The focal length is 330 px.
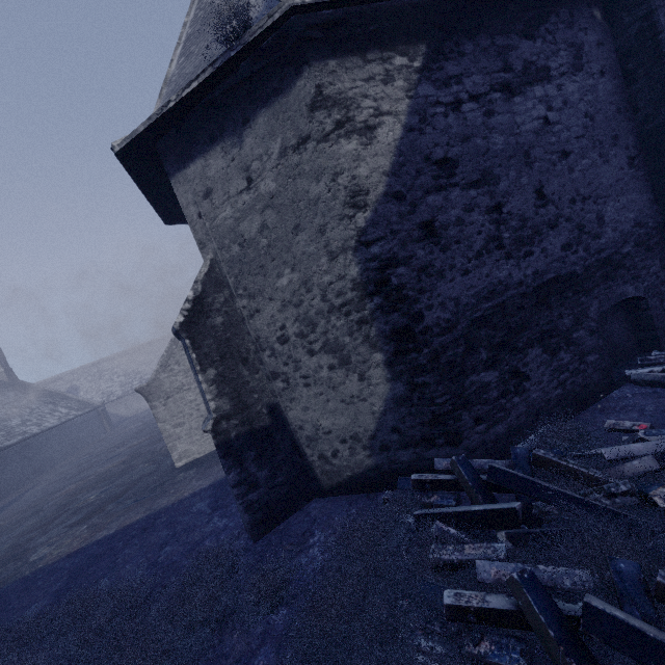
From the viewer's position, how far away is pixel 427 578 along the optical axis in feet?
11.5

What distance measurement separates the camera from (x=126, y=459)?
17344mm

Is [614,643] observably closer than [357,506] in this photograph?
Yes

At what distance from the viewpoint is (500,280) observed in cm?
544

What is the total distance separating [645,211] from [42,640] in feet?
42.4

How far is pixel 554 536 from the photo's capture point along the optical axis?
11.5 feet

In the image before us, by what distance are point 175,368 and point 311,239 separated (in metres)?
9.41

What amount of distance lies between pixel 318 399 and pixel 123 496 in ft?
32.7

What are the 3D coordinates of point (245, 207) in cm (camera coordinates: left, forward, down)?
(149, 570, -215)

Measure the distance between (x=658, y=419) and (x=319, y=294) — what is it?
215 inches

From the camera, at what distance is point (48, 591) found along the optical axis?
7.05 m

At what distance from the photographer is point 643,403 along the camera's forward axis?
5.45 m

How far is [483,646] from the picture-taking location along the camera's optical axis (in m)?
2.68

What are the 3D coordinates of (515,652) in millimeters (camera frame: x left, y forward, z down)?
(-1427, 2588, 2487)

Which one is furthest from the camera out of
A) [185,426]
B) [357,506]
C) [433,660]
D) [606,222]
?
[185,426]

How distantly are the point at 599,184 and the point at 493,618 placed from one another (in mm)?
7050

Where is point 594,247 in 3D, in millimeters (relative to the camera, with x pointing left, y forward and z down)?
(-4768, 6043, -1539)

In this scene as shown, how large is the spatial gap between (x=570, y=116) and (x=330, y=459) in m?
7.55

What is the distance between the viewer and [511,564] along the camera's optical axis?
123 inches

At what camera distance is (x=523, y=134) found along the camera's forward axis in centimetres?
564

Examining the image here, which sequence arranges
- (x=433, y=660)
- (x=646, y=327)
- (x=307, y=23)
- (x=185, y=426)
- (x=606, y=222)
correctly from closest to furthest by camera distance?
1. (x=433, y=660)
2. (x=307, y=23)
3. (x=606, y=222)
4. (x=646, y=327)
5. (x=185, y=426)

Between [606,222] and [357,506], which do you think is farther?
[606,222]

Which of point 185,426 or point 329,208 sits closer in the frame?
point 329,208
